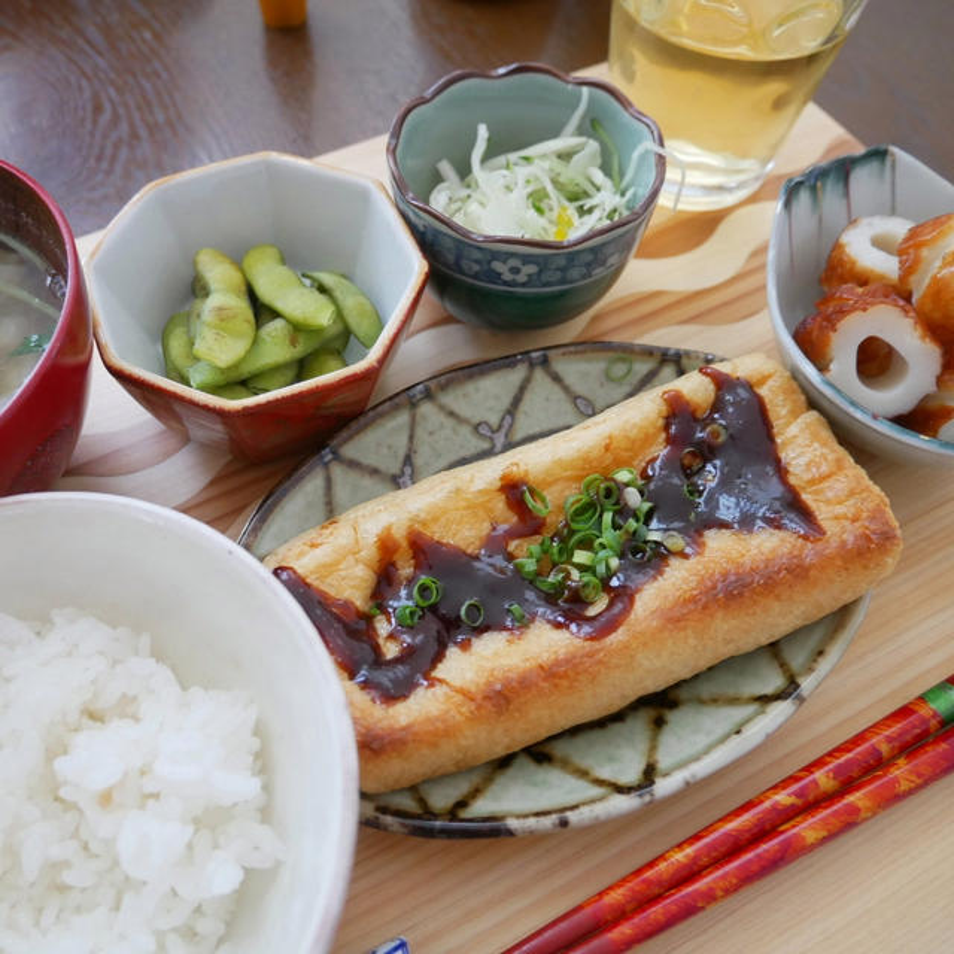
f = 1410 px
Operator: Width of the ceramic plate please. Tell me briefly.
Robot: 13.0 cm
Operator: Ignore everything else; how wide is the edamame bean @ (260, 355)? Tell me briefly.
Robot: Somewhere near 1.1 cm.
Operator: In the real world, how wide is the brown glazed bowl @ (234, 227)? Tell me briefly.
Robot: About 9.9 cm across.
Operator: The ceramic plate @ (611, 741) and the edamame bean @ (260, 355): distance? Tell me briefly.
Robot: About 14.7 cm apart.
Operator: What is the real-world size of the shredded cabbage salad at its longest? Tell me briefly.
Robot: around 7.4 cm
